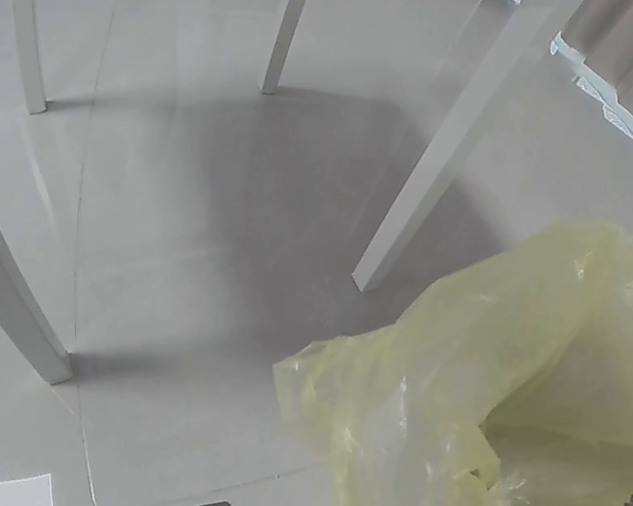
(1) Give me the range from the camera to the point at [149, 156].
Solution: 537 millimetres.
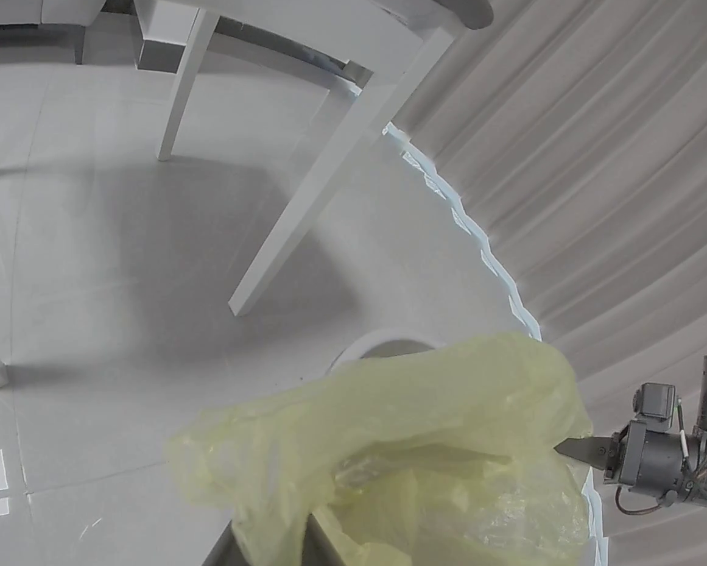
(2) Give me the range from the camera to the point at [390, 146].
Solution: 1490 millimetres.
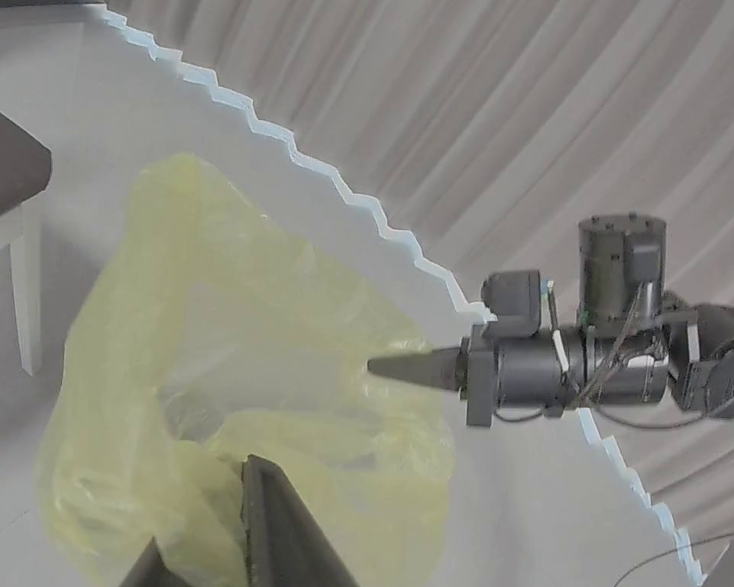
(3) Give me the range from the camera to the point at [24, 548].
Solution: 357 millimetres.
